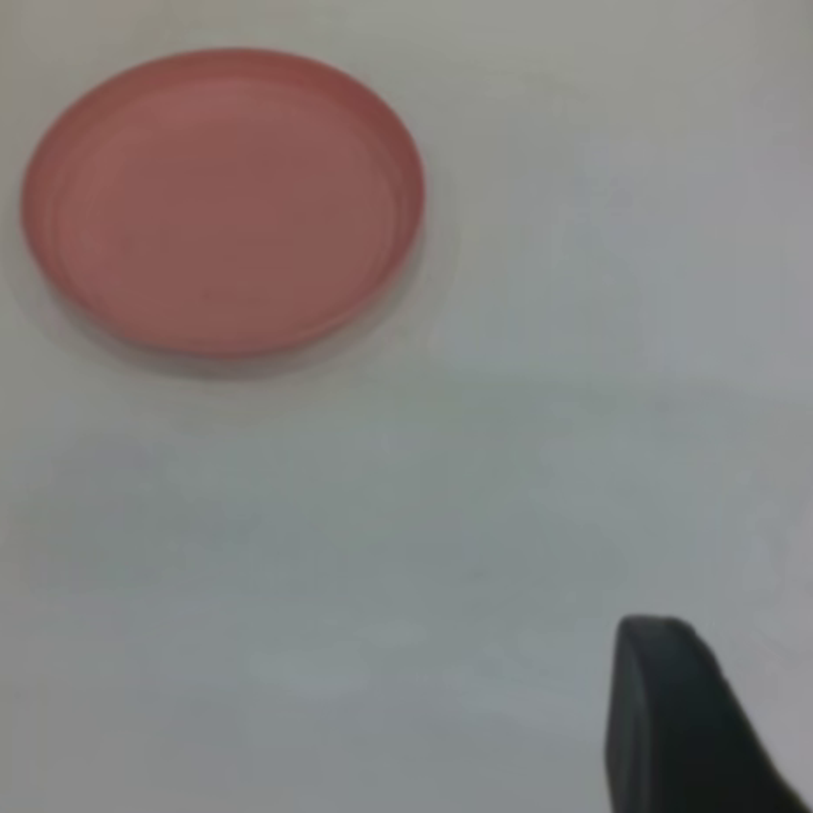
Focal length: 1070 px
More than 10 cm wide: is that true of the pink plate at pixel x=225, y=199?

yes

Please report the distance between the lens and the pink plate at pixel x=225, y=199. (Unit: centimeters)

55.9 cm

